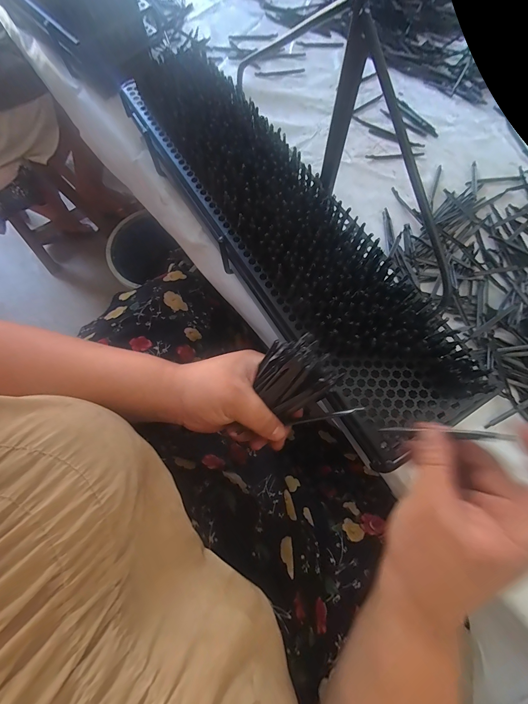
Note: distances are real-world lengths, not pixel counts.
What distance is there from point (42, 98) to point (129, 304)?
0.558 meters

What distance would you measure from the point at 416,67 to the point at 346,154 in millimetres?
269

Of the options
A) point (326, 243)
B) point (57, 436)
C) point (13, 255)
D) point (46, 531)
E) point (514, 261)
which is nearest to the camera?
point (46, 531)

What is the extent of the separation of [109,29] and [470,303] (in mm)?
729

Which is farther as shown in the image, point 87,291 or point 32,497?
point 87,291

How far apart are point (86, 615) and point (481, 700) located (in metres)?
0.525

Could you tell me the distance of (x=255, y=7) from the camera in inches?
24.73

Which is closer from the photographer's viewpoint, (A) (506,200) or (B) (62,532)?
(B) (62,532)

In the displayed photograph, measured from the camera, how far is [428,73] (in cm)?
56.4

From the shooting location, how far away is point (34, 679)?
0.125 meters

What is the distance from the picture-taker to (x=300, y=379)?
0.790 feet

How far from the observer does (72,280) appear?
1.010 meters

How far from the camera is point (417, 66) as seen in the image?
56.8 cm

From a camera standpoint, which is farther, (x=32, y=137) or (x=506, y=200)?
(x=32, y=137)

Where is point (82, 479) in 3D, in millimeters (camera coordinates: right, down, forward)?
(-109, 76, 177)

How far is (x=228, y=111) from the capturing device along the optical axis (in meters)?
0.370

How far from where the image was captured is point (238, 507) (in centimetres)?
30.2

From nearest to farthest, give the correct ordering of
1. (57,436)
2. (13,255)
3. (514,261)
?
1. (57,436)
2. (514,261)
3. (13,255)

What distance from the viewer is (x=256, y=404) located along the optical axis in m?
0.244

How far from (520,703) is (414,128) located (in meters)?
0.823

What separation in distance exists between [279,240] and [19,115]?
2.385 ft

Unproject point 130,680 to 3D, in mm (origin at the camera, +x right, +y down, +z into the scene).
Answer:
(-68, 169, 152)

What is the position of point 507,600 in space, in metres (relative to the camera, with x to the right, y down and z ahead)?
(0.251, 0.256, 0.305)
